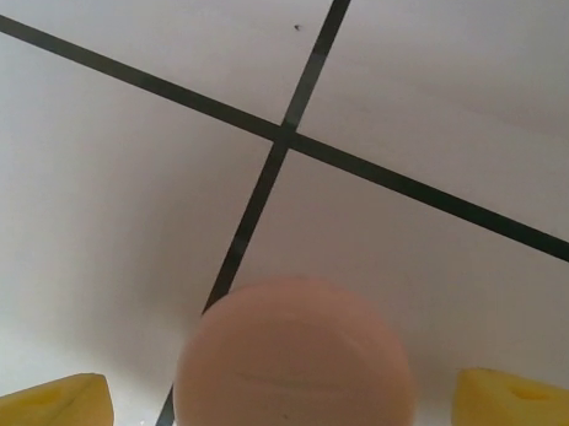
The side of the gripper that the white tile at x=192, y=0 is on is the left.
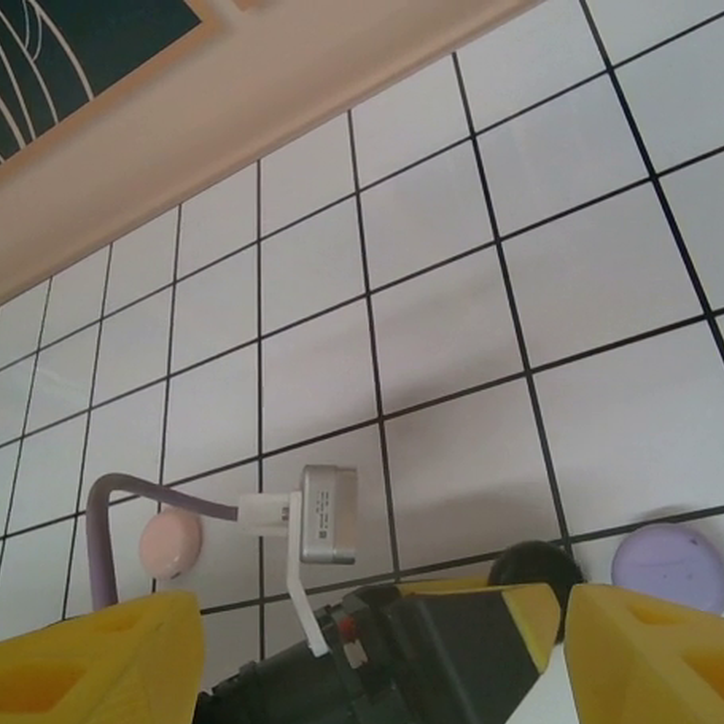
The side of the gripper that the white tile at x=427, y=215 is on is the right.
